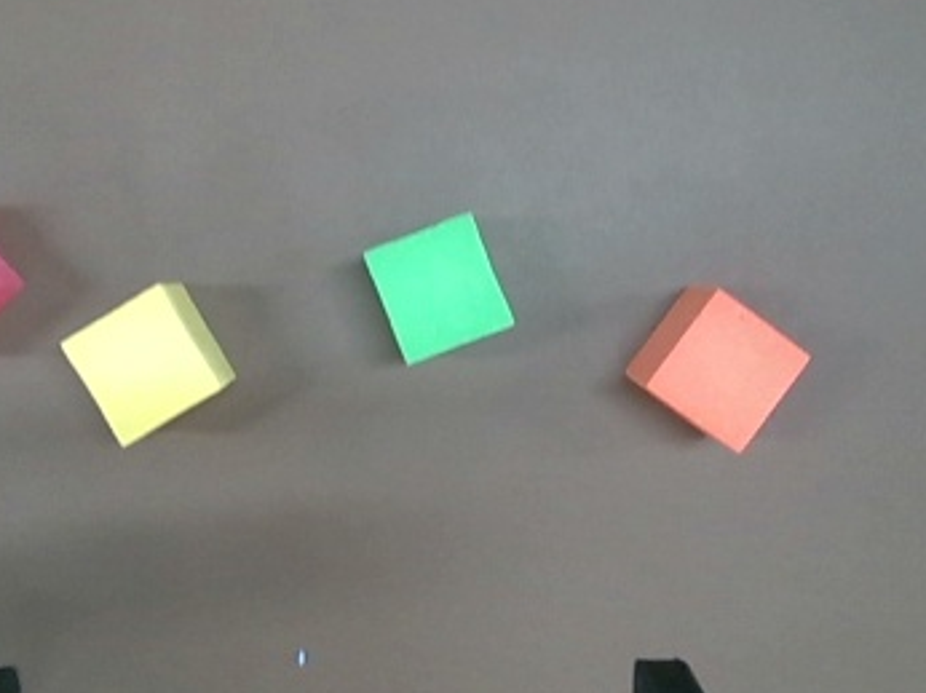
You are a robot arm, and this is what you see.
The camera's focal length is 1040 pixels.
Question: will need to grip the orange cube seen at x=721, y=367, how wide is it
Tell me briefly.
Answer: The real-world width of the orange cube seen at x=721, y=367 is close to 7.2 centimeters.

